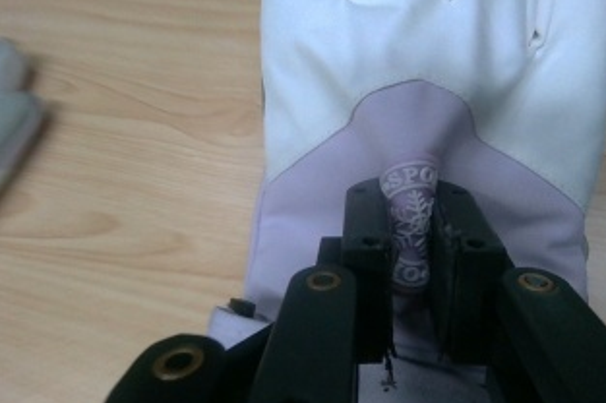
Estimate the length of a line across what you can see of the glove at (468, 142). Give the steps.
Actual size ~ 9.3 cm
Edges: (266, 142), (603, 142)
Apparent size = 603 - 266 = 337 px
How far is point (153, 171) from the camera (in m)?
0.189
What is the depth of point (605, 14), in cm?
9.4
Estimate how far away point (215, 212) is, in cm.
17.5
